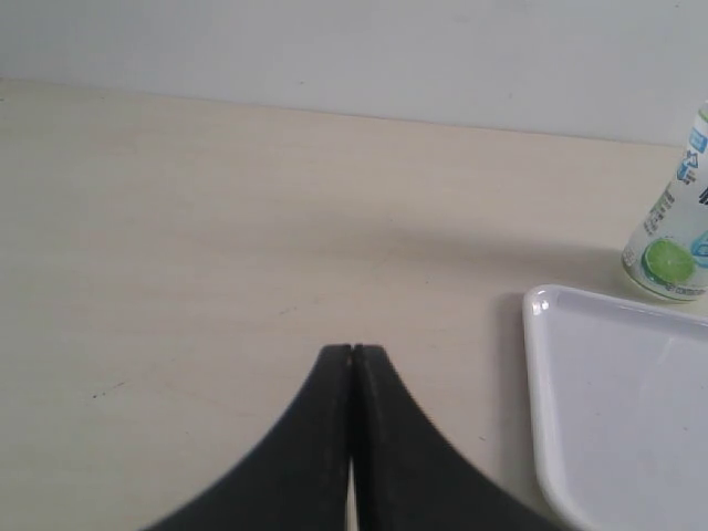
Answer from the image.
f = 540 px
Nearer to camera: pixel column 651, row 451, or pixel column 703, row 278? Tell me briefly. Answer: Pixel column 651, row 451.
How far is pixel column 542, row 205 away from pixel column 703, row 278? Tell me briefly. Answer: Roughly 16 cm.
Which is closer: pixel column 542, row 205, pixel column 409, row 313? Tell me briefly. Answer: Pixel column 409, row 313, it seems.
